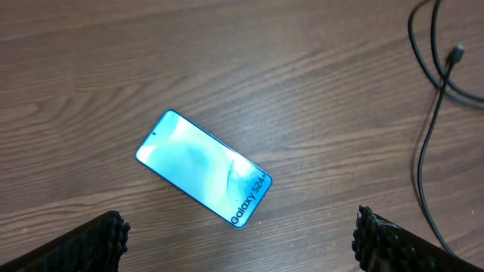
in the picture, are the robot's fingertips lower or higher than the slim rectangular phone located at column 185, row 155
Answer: Lower.
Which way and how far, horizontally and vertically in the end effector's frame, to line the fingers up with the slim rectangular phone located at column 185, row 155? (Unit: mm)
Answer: Left 68mm, down 79mm.
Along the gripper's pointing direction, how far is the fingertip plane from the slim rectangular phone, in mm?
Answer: 186mm.
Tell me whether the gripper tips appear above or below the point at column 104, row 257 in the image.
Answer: Above.
